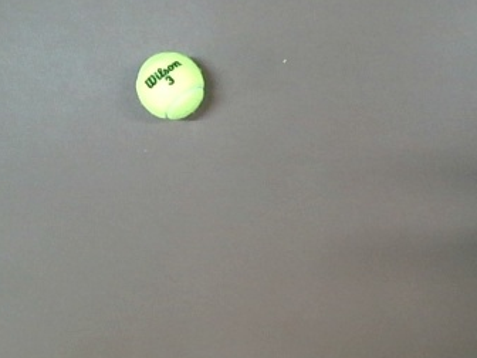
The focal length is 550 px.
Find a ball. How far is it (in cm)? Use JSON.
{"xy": [171, 78], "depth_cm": 54.6}
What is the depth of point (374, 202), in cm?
63.0
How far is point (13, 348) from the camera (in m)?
0.662
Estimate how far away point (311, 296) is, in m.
0.650
